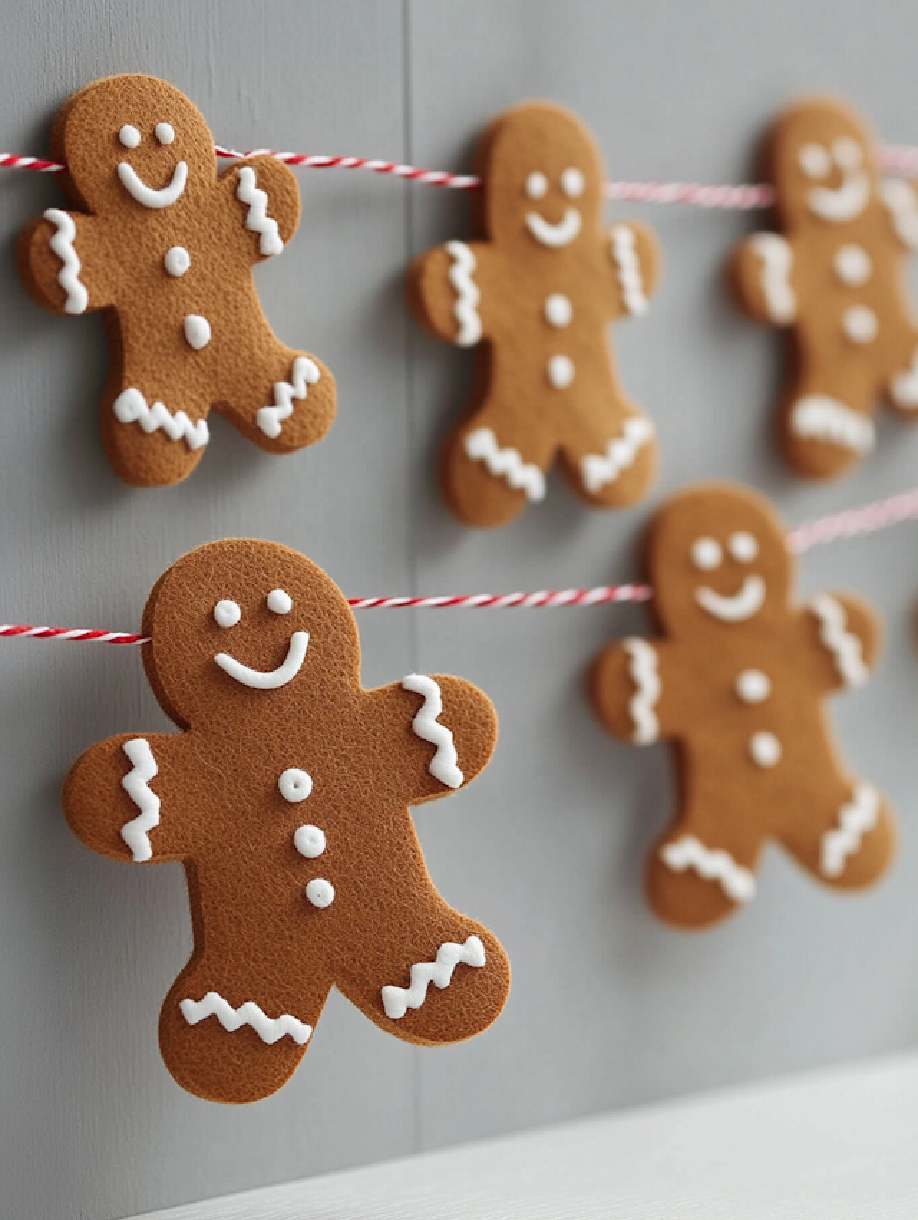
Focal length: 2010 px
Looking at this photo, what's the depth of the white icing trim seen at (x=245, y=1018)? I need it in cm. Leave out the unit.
35.4
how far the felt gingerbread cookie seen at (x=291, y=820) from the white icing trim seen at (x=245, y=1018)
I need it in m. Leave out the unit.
0.036
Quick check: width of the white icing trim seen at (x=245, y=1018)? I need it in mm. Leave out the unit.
5
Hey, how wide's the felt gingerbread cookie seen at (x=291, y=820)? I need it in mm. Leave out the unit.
72
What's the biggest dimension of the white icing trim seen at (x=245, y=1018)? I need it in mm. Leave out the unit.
24
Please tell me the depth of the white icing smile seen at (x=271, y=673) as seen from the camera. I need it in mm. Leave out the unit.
358
